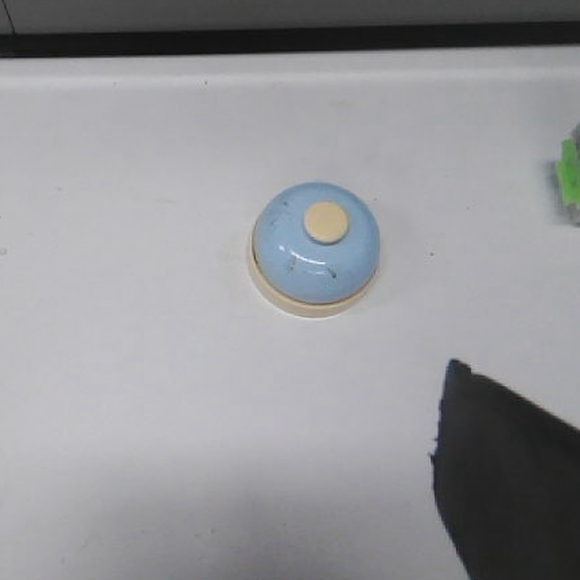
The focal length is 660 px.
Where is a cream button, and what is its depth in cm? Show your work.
Position in the image: (326, 220)
Endpoints: (304, 222), (349, 222)
Size in pixels = 349 − 304 = 45 px
Actual size ≈ 1.9 cm
Distance from the camera = focal length × actual size / size in pixels = 660 × 1.9 / 45 = 27.9 cm
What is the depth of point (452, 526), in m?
0.098
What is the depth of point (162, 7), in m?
0.345
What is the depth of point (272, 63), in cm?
37.0
